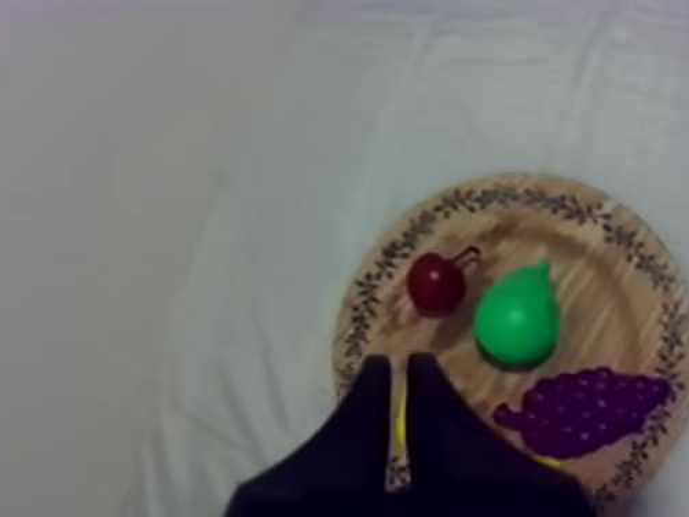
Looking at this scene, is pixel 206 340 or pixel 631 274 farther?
pixel 206 340

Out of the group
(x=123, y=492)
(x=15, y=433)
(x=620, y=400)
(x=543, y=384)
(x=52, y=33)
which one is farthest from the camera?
(x=123, y=492)

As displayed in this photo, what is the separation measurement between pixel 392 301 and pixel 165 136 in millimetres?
314

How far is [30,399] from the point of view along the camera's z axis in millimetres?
495

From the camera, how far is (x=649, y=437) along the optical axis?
0.355 meters

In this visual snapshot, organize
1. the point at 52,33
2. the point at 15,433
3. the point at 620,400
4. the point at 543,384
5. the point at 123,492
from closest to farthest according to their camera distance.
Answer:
the point at 620,400, the point at 543,384, the point at 52,33, the point at 15,433, the point at 123,492

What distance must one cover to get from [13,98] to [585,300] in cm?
55.2

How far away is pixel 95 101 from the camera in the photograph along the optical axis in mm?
487

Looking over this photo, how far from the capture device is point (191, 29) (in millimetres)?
553

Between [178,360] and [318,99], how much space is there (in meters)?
0.356

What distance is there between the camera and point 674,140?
40.8 centimetres

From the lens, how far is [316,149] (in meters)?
0.597

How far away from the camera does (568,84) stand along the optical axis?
472 mm

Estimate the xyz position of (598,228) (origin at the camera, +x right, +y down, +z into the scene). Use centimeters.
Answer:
(21.8, -2.6, 42.0)

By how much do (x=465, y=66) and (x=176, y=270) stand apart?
0.410 metres

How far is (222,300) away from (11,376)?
0.858 feet

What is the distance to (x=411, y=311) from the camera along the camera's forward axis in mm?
492

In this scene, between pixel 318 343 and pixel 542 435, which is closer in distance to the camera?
pixel 542 435

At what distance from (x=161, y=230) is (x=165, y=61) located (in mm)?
194

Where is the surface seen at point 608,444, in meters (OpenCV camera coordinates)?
(0.206, 0.148, 0.363)

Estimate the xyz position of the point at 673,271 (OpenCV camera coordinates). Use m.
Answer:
(0.269, 0.010, 0.377)

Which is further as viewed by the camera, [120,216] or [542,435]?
[120,216]

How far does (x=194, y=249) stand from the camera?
0.645 m
